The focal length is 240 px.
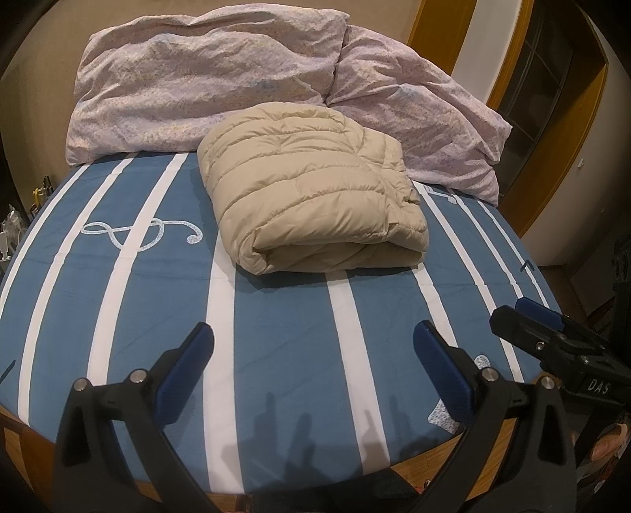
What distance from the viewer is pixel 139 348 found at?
176mm

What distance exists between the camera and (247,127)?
0.950 feet

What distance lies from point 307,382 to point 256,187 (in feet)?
0.655

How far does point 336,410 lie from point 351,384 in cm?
2.9

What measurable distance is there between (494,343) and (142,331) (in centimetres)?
44.7

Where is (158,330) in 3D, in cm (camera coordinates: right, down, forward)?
(-15.3, 7.1, 19.5)

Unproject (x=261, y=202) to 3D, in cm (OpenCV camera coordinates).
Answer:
(-5.2, -5.4, 22.9)

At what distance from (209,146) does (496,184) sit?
785mm

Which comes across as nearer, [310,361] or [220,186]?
[310,361]

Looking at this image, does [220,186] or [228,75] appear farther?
[228,75]

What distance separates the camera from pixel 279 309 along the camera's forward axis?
0.798 feet

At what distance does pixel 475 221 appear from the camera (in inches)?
19.43

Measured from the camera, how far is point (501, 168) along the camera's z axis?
120.8cm

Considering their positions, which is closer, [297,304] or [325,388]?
[325,388]

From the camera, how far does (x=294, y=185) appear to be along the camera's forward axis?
0.798 feet

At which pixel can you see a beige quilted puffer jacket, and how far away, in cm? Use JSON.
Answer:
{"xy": [312, 197], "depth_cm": 22.7}

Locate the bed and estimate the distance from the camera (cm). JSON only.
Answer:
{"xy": [276, 316], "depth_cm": 23.8}

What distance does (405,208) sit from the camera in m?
0.290

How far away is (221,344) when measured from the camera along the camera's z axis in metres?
0.205
